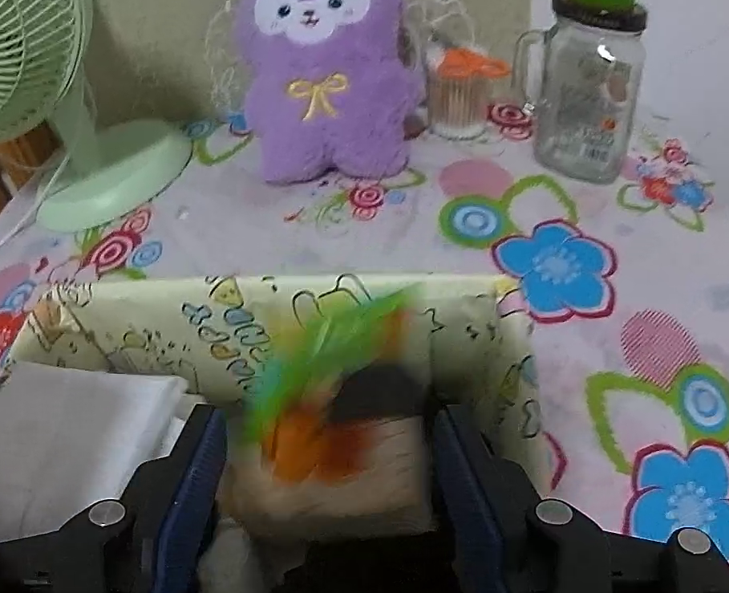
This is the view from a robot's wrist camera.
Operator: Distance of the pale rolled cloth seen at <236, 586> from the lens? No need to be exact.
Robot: It's 152 mm away.
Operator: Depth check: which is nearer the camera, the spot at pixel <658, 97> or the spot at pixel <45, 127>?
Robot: The spot at pixel <658, 97> is closer to the camera.
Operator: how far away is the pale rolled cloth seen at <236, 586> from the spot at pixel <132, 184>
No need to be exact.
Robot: It's about 350 mm.
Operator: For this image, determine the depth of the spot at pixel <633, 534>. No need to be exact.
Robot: 182 mm.
